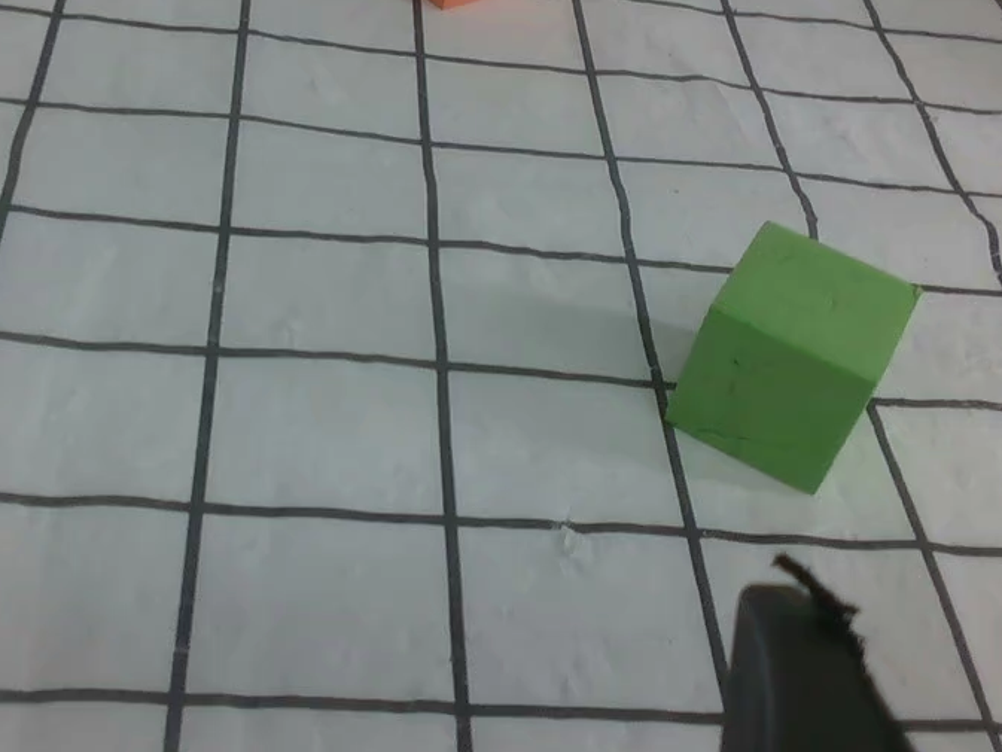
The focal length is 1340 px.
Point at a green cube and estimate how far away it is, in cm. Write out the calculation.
Position in the image: (789, 355)
Edge pixels: (737, 459), (841, 252)
Apparent size = √((841 − 737)² + (459 − 252)²) = 232 px
True size ≈ 4.9 cm
Distance from the camera = focal length × true size ÷ apparent size = 1340 × 4.9 ÷ 232 = 28.3 cm
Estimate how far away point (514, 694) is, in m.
0.242
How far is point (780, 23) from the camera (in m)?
0.440
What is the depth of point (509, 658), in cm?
24.7
